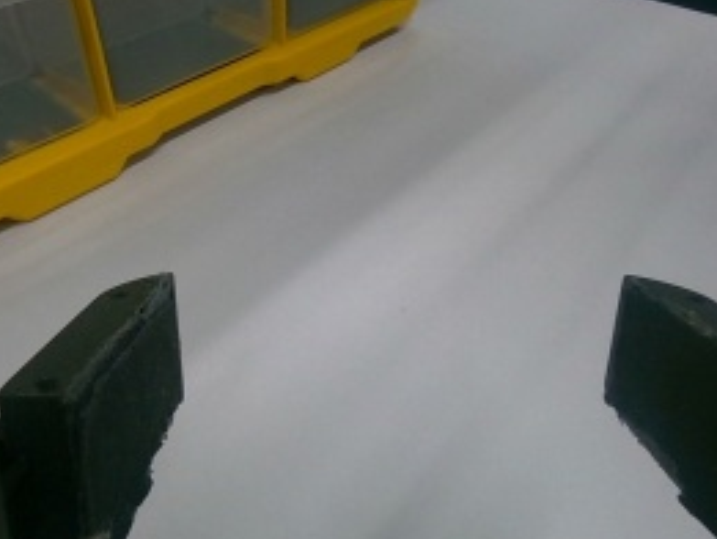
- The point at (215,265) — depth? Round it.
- ~26 cm
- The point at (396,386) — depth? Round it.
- ~23 cm
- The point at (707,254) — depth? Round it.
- ~30 cm
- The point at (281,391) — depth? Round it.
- ~22 cm
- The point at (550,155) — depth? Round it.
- ~35 cm
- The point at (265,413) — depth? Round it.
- ~21 cm
